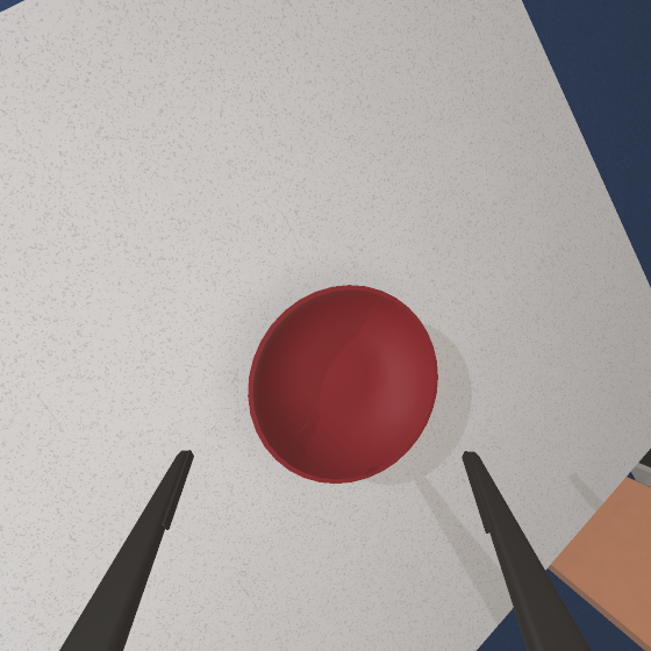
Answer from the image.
In a straight line, how far is the bowl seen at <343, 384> from the fingertips? 12.4 cm.
How far sideways must you move the gripper to be aligned with point <40, 386>? Left by 17.4 cm.
Identify whether point <420, 529> is left or right of the gripper in the image. Right.
how far is point <422, 119> in front of gripper along the direction its pointing 23.5 cm.
What's the camera depth reading for point <40, 386>? 19.8 cm.
Point <422, 119>, relative to the gripper: left side or right side? Right.
